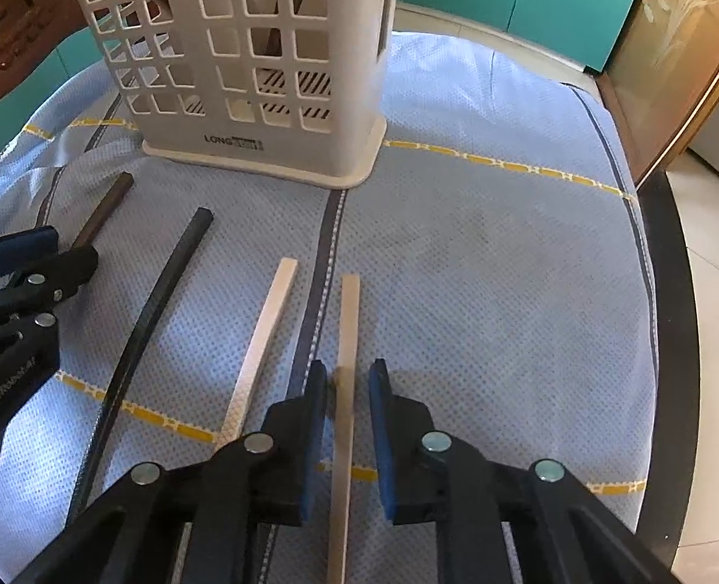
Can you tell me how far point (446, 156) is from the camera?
0.589 feet

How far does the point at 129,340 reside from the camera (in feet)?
0.421

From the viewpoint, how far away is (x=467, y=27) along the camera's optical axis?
3.660 feet

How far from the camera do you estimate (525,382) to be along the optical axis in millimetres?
129

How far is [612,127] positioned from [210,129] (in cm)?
27.2

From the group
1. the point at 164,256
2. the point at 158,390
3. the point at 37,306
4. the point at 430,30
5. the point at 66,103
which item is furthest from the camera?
the point at 430,30

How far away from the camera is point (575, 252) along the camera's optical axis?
0.155m

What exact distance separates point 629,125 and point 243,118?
4.021 ft

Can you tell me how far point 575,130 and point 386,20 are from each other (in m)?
0.150

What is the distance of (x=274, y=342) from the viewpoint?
5.26 inches

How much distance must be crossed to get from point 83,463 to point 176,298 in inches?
3.22

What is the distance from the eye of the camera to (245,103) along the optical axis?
0.138 m

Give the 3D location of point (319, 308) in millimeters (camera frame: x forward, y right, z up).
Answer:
(140, -15, -6)

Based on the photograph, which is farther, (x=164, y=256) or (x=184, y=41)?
(x=164, y=256)

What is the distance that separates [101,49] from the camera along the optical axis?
0.113 meters

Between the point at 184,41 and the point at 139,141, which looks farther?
the point at 139,141

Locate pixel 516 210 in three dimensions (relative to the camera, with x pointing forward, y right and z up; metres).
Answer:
(0.165, 0.076, 0.039)

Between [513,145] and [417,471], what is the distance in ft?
0.595

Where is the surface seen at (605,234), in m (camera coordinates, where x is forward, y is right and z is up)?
(0.161, 0.129, 0.029)

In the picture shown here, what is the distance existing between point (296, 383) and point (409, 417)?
50 mm

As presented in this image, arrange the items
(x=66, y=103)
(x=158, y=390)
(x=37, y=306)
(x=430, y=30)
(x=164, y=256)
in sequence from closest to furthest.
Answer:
1. (x=37, y=306)
2. (x=158, y=390)
3. (x=164, y=256)
4. (x=66, y=103)
5. (x=430, y=30)

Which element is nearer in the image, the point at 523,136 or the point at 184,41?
the point at 184,41

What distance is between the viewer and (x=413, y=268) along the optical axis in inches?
5.88
